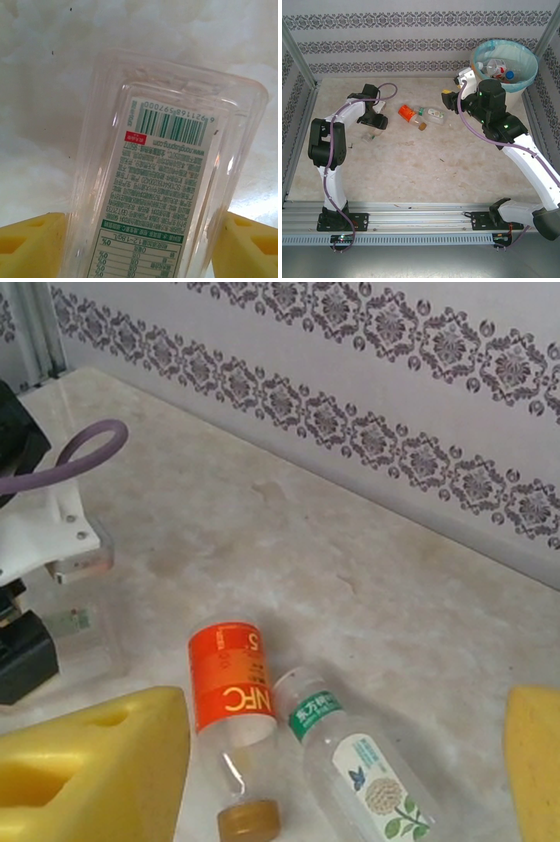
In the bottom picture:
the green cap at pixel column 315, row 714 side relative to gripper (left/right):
Left
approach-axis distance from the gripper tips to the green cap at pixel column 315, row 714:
25.5cm
